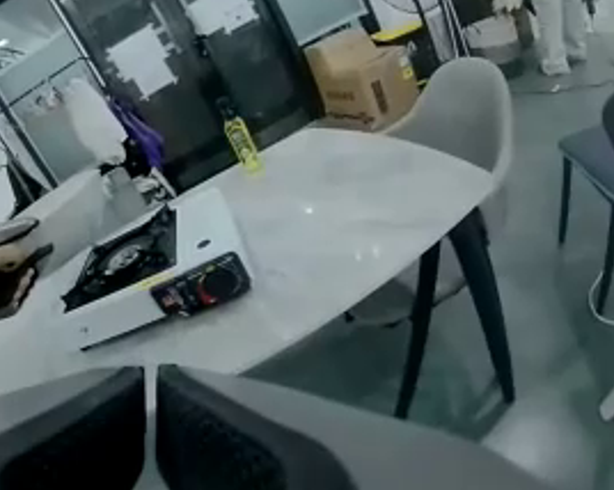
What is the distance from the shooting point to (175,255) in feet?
1.622

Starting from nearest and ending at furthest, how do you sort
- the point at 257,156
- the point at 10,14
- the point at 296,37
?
the point at 257,156 → the point at 10,14 → the point at 296,37

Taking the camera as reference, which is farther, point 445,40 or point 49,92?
point 445,40

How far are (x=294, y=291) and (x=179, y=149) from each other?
2.794m

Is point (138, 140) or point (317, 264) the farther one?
point (138, 140)

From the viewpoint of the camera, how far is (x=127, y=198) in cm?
222.6

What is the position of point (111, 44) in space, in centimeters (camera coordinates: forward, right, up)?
(226.7, -150.9, 170.4)

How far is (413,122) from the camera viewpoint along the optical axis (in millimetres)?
981

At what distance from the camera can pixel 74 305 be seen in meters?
0.465

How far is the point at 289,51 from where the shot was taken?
295.7cm

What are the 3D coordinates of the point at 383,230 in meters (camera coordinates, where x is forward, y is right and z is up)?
(0.533, 0.110, 0.020)

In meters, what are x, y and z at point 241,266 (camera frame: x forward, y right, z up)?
(0.481, -0.087, -0.031)

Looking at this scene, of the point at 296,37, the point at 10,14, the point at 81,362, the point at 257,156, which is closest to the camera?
the point at 81,362

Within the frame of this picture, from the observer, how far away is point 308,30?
3.012 meters

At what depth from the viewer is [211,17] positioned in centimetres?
256.2

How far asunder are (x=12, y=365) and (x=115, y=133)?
7.052 feet

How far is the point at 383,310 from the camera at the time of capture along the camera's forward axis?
31.81 inches

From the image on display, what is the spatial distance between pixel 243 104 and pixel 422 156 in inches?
105.38

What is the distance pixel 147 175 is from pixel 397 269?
2.490 meters

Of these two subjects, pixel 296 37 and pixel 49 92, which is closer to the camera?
pixel 49 92

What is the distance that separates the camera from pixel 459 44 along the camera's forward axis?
2.818 meters

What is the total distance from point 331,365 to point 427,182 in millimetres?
832

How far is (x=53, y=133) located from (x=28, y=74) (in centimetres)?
60.0
